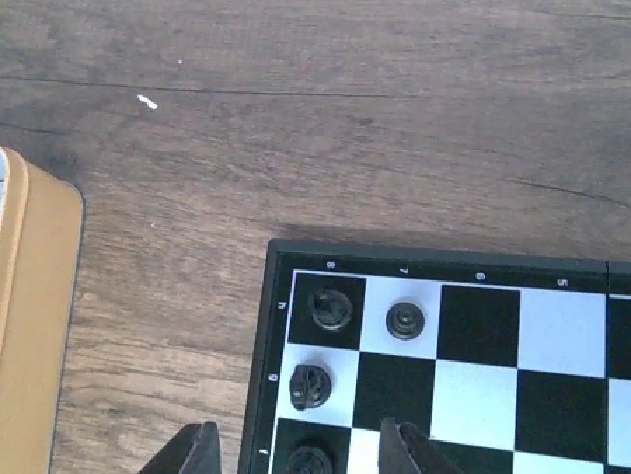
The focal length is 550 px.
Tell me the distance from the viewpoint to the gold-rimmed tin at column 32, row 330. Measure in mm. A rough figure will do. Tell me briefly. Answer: Close to 248 millimetres.
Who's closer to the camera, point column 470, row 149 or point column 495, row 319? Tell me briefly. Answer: Going with point column 495, row 319.
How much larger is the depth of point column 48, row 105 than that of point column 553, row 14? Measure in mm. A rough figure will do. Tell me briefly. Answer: 42 millimetres farther.
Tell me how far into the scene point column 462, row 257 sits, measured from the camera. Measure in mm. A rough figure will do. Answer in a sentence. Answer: Point column 462, row 257 sits about 235 millimetres away.
